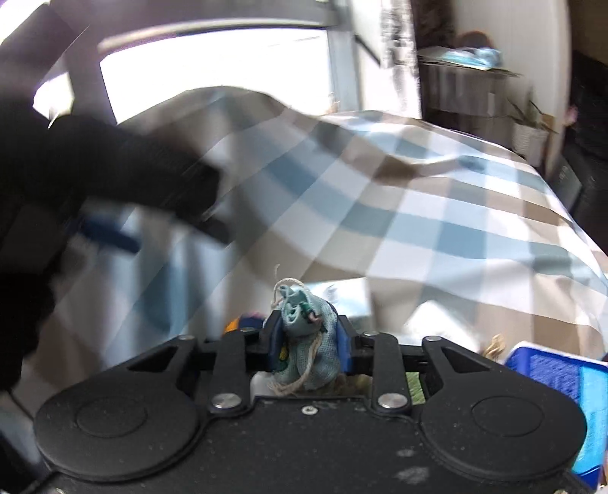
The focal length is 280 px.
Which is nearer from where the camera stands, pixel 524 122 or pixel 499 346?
pixel 499 346

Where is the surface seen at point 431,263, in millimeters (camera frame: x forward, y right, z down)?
(282, 127, 13)

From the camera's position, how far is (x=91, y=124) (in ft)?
0.241

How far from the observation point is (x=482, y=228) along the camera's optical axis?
311 millimetres

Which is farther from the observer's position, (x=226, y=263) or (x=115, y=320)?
(x=226, y=263)

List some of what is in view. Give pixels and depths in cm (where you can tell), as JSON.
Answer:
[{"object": "small light-green drawstring pouch", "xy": [307, 342], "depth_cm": 11.6}, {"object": "quilt", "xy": [436, 212], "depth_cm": 34.8}, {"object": "blue packet", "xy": [562, 376]}]

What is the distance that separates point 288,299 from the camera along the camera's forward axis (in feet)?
0.398

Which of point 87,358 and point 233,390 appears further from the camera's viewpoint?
point 87,358

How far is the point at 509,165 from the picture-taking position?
43.9 cm

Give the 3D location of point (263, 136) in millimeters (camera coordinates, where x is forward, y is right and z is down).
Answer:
(378, -68, -162)

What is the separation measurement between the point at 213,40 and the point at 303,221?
0.659 m

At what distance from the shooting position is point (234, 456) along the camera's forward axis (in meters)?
0.040

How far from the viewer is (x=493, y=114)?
63.8 cm

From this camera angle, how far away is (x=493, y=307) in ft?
0.745

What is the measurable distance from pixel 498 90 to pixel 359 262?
2.417ft

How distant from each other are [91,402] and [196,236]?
233mm

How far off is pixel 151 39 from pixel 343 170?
49.3cm

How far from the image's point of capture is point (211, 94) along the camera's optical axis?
1.101 feet
